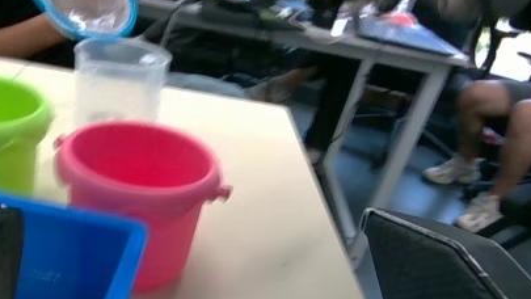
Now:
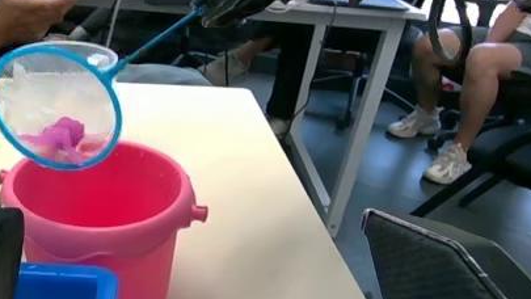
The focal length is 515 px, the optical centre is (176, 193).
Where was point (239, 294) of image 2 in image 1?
[250, 276]
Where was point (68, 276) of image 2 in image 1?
[106, 223]
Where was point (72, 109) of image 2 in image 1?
[127, 89]
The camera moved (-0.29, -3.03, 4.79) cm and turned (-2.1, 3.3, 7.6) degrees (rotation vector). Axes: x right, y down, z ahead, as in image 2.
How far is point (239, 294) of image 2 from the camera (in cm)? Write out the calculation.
Same point in image 1: (250, 276)
Lens distortion: small
Corrected for the turn = (250, 276) rotated by (2.1, -3.3, -7.6) degrees = (229, 248)
Parallax in y = 248 - 294 = -46 px
Pixels from centre = 248 - 193 = 55 px
Depth = (focal length × move down - pixels from centre × move ahead) / parallax = (515 × (-3.03) - 55 × 4.79) / (-46) = (-1560.45 - 263.45) / (-46) = -1823.9 / (-46) = 39.6 cm
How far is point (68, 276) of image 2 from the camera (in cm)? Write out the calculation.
Same point in image 1: (106, 223)
Lens distortion: small
Corrected for the turn = (106, 223) rotated by (2.1, -3.3, -7.6) degrees = (79, 215)
Parallax in y = 215 - 276 = -61 px
Pixels from centre = 215 - 193 = 22 px
Depth = (focal length × move down - pixels from centre × move ahead) / parallax = (515 × (-3.03) - 22 × 4.79) / (-61) = (-1560.45 - 105.38) / (-61) = -1665.83 / (-61) = 27.3 cm
